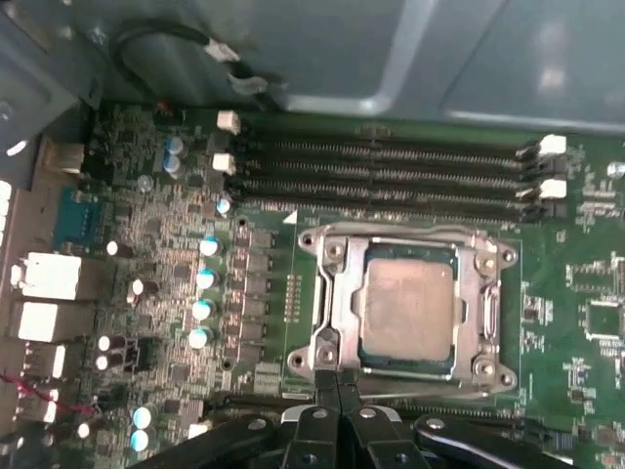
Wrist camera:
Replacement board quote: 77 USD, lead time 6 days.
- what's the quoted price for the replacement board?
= 77 USD
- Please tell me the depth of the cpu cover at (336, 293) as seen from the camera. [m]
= 0.174
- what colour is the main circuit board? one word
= Green
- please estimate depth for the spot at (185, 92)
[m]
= 0.182
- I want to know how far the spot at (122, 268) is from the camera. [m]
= 0.183
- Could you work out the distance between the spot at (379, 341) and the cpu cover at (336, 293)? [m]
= 0.028
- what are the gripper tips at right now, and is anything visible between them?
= Lower-left edge of the metal socket frame, nothing visible between them
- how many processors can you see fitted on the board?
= There is one processor.
